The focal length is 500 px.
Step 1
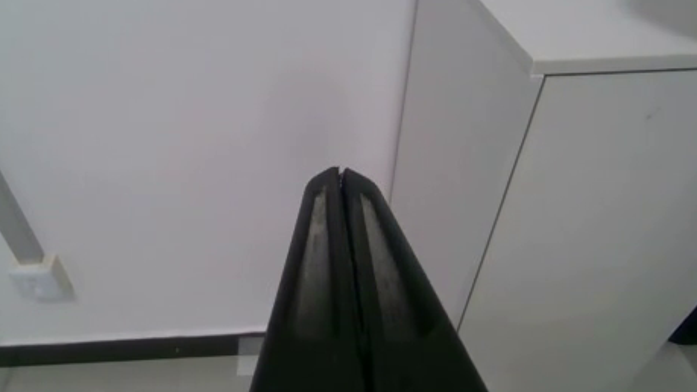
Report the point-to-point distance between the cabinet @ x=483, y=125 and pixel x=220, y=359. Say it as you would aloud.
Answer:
eighty-five centimetres
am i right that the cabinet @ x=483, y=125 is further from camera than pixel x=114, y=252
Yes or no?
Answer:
no
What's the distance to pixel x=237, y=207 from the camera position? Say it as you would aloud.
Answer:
eighty-two centimetres
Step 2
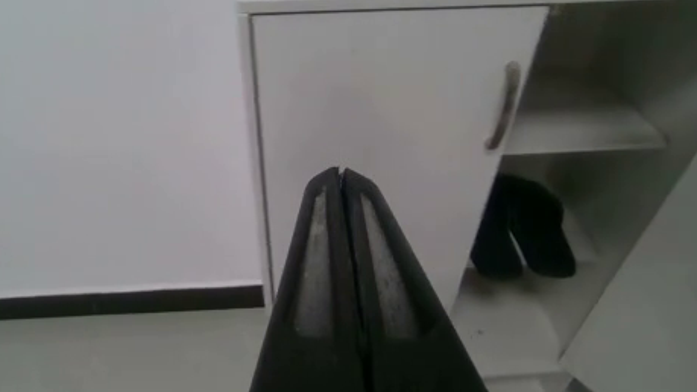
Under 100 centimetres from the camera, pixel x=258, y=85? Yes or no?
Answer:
yes
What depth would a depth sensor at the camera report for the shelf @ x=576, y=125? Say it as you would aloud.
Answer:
seventy-five centimetres
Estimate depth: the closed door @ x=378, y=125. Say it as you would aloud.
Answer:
fifty-four centimetres
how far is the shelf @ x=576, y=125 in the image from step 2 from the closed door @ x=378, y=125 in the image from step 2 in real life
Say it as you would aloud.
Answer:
thirty-six centimetres
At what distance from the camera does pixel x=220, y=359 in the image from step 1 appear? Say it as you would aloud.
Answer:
one hundred eight centimetres
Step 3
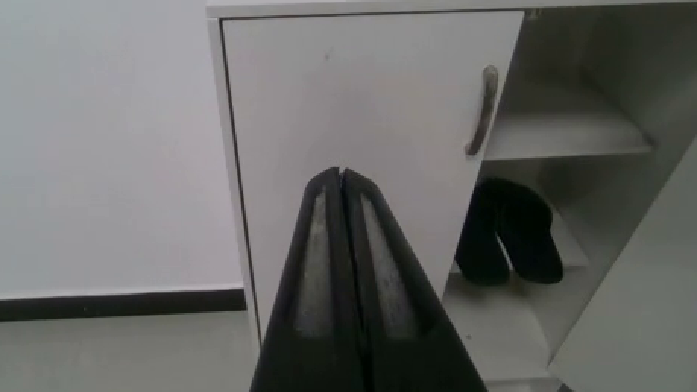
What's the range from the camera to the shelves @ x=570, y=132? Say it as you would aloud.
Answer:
seventy-three centimetres
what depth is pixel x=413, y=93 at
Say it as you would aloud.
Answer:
fifty-one centimetres
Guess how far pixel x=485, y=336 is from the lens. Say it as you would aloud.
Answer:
one hundred four centimetres
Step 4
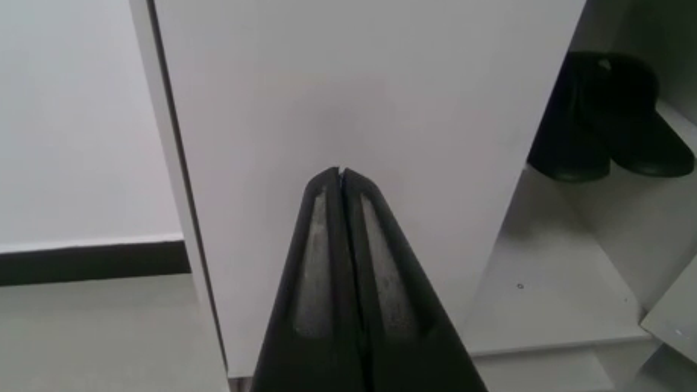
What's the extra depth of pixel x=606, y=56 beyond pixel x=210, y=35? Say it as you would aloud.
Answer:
thirty-two centimetres
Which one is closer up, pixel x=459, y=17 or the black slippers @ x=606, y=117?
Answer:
pixel x=459, y=17
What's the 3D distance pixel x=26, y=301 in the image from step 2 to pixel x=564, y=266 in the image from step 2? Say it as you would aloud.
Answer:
one hundred fourteen centimetres
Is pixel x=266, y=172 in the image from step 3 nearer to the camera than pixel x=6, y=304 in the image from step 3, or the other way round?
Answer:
pixel x=266, y=172 in the image from step 3
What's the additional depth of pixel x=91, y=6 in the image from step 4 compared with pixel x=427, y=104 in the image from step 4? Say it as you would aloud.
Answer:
twenty centimetres
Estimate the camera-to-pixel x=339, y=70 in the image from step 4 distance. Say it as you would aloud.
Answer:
thirty-three centimetres
